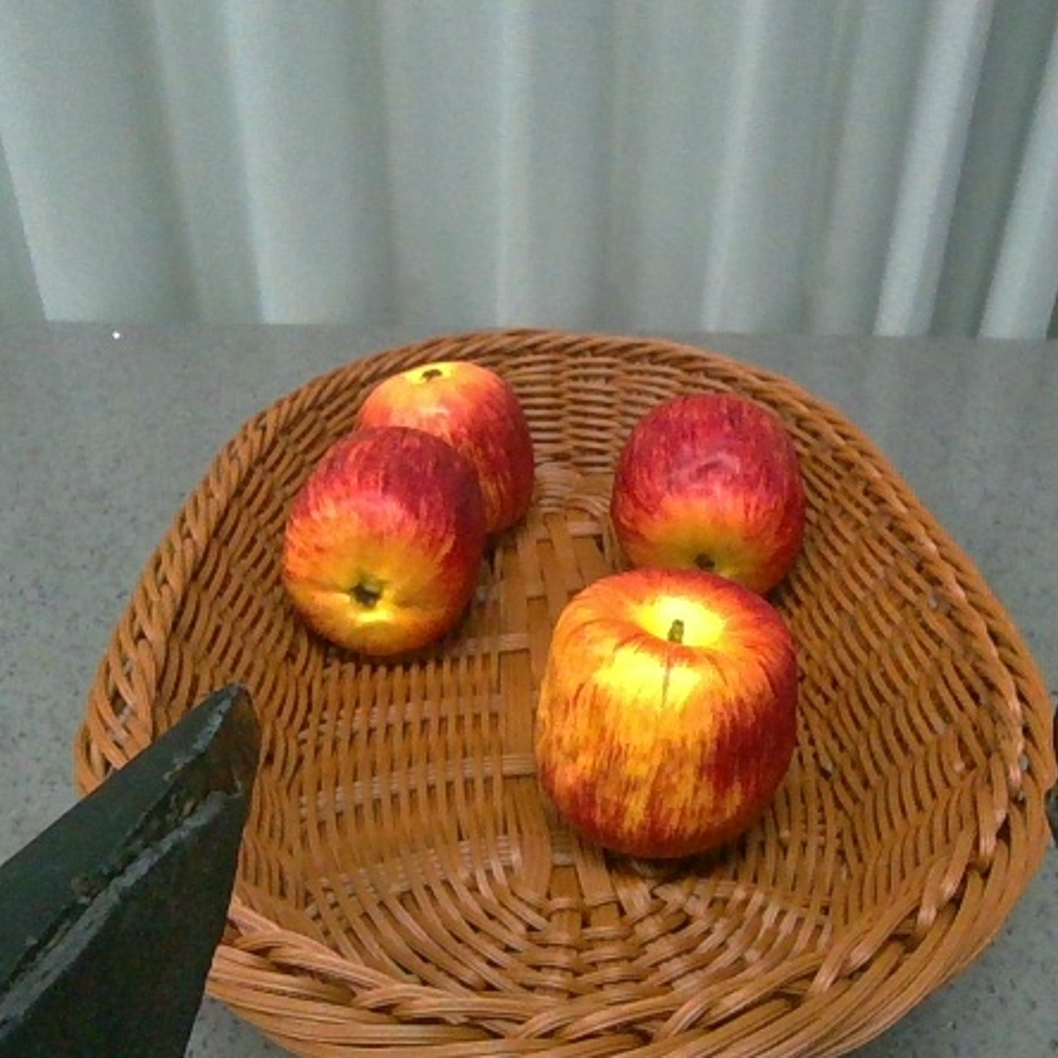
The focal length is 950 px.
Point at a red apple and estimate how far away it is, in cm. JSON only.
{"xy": [706, 475], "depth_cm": 31.8}
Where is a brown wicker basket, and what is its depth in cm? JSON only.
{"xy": [420, 913], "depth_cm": 23.9}
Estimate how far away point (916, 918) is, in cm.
18.0
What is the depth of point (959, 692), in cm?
24.9
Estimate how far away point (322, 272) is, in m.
0.642
